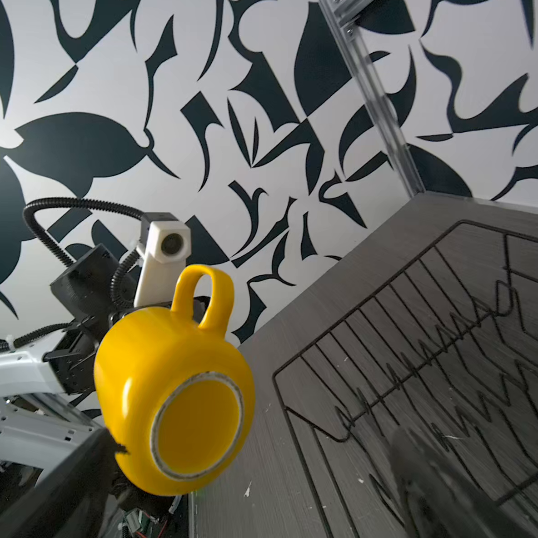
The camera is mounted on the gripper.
Q1. Determine whether the dish rack at pixel [453, 357] is within 20 cm of the end-effector fingertips.
A1. No.

Q2. Determine if the end effector, advanced 3 cm along its pointing direction, would still be short of the yellow mug at pixel [175, 385].
A2. Yes.

Q3. Before grasping the yellow mug at pixel [175, 385], should you move the gripper right?
A3. No.

